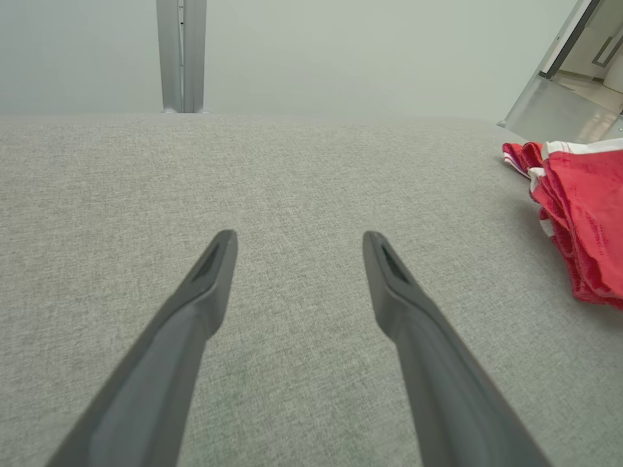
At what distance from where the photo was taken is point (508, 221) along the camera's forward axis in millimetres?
289

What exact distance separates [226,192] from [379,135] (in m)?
0.226

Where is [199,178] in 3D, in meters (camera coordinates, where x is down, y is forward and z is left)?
(-0.041, 0.225, 0.082)

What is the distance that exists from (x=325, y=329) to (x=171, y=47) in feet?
1.857

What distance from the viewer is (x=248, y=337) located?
14.9 cm

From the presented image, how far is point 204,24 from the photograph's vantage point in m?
0.512

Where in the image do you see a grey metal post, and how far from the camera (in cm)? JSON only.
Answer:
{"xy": [174, 55], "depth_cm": 52.3}

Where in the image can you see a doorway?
(595, 64)

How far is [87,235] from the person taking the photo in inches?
6.52

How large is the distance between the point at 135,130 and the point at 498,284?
12.39 inches

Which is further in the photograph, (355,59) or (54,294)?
(355,59)

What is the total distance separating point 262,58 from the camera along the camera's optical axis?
0.592 metres

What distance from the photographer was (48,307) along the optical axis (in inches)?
5.24

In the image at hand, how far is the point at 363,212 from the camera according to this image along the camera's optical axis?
0.241 m

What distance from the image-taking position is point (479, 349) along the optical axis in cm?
18.1

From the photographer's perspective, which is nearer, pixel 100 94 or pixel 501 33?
pixel 100 94

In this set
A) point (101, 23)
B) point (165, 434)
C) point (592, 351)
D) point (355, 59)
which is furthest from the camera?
point (355, 59)

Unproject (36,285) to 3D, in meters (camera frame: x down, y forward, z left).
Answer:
(0.025, 0.139, 0.130)

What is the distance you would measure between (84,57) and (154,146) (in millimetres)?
386

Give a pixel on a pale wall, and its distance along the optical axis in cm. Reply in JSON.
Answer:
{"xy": [37, 52], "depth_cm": 43.3}
